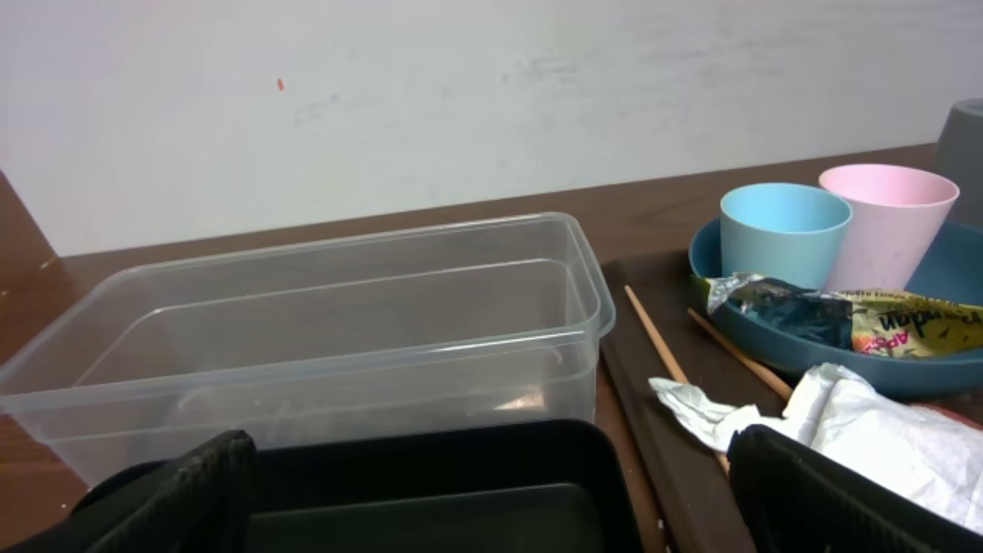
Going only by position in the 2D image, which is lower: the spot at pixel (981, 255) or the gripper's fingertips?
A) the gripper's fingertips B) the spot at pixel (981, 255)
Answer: A
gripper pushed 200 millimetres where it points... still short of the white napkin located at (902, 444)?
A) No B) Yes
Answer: A
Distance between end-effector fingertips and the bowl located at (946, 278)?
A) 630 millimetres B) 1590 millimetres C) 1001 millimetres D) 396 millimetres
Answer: D
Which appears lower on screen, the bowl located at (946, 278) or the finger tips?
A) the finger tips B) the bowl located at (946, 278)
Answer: A
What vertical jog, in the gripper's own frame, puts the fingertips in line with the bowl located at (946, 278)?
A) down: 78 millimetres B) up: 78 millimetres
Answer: A
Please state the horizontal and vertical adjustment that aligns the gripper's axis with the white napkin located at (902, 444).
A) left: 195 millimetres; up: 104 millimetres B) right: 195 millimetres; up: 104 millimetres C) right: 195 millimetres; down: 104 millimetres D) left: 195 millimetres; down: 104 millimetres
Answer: C
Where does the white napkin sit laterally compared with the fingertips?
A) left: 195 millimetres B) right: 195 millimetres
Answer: B
